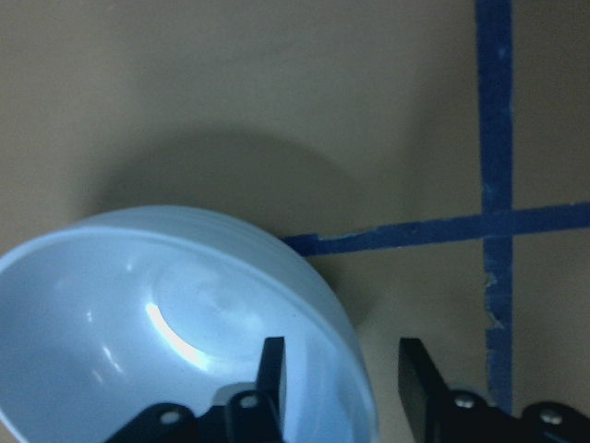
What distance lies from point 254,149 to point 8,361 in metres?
0.122

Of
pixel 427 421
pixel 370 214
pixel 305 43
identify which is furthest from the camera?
pixel 370 214

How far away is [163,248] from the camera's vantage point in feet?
0.578

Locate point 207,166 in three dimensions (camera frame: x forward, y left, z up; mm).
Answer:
(169, 34, 22)

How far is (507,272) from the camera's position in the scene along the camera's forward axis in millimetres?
166

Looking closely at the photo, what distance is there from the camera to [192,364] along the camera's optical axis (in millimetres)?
202

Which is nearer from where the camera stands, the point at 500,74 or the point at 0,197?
the point at 500,74

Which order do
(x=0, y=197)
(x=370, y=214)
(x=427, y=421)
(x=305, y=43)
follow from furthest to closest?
1. (x=0, y=197)
2. (x=370, y=214)
3. (x=305, y=43)
4. (x=427, y=421)

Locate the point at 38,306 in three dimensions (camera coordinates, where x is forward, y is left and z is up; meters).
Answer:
(0.161, 0.096, -0.032)

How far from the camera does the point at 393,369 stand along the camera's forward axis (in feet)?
0.654

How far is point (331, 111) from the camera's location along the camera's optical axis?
5.93 inches

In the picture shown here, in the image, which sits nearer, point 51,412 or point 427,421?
point 427,421

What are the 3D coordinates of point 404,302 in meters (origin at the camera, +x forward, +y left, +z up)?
(0.181, -0.047, -0.034)

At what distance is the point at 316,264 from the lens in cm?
18.0

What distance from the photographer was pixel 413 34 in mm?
135

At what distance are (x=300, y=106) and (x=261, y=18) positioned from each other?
31mm

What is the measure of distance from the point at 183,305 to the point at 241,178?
2.58 inches

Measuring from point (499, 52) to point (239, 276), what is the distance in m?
0.124

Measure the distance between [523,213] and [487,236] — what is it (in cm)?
1.5

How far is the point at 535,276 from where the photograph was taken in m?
0.165

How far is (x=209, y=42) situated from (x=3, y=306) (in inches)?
4.57

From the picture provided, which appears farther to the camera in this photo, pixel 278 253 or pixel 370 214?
pixel 370 214

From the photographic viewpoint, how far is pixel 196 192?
174 mm
